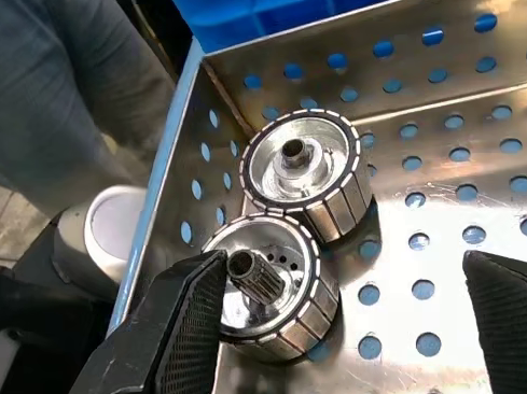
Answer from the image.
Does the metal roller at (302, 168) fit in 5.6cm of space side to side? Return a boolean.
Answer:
true
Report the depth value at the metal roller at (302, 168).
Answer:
around 11.9cm
